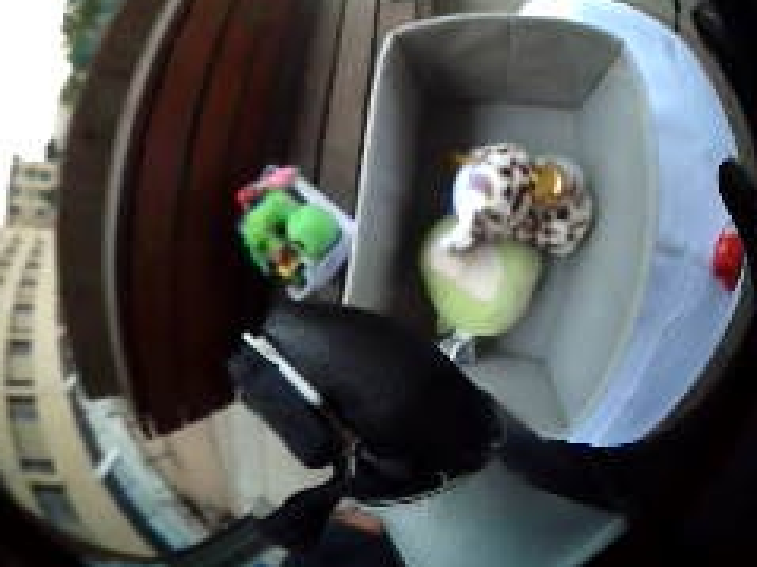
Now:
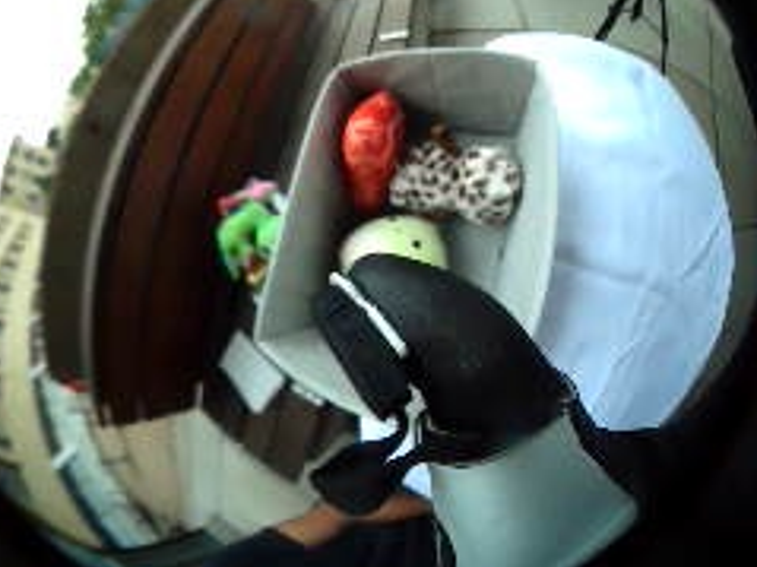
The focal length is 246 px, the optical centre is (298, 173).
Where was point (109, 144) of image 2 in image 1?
[108, 150]
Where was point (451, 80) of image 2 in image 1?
[526, 53]
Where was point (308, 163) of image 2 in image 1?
[376, 162]
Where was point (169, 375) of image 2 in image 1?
[209, 375]
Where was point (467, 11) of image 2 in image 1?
out of view
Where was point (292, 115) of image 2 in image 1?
[301, 91]
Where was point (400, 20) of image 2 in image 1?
out of view
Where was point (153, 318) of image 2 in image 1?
[185, 323]
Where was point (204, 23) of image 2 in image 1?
[191, 4]
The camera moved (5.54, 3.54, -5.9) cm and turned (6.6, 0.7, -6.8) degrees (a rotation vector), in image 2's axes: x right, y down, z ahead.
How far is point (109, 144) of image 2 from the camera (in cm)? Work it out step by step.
Same point in image 1: (108, 150)
Lens distortion: too large to triangulate
Depth: about 81.1 cm
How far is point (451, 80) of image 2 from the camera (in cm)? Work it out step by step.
Same point in image 1: (526, 53)
Lens distortion: too large to triangulate
Depth: about 24.0 cm
